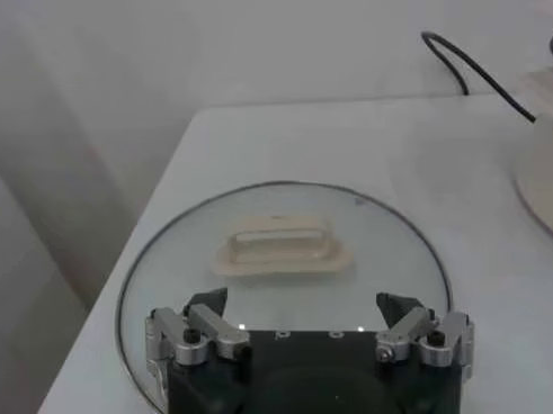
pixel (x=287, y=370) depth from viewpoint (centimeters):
13.9
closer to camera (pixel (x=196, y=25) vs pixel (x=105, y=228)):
pixel (x=196, y=25)
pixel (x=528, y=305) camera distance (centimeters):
29.4
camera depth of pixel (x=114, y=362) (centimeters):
27.8
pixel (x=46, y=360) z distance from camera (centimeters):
65.8
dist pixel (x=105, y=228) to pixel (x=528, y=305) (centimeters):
77.4
